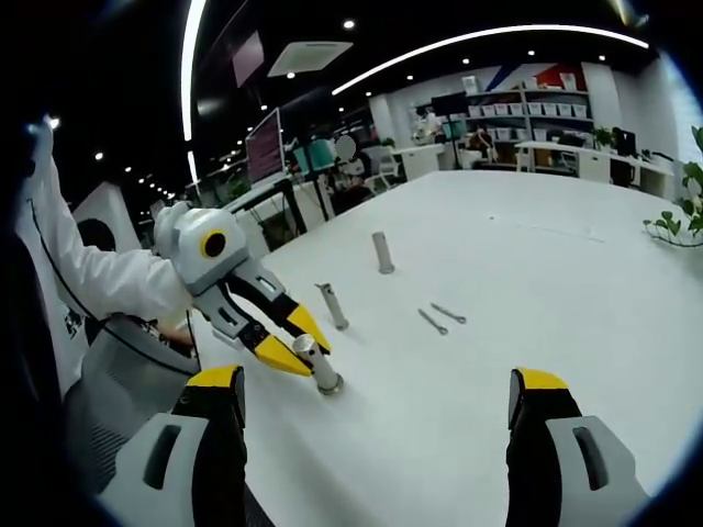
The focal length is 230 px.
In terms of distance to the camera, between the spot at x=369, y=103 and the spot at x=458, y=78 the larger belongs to the spot at x=369, y=103.
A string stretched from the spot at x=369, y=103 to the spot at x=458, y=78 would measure 96 in.
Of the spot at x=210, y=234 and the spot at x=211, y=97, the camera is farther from the spot at x=211, y=97.
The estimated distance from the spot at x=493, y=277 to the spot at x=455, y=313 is 3 in.
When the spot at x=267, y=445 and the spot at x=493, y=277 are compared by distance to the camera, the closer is the spot at x=267, y=445.
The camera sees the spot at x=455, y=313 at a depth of 10 in.
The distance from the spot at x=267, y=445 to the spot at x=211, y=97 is 46 in.
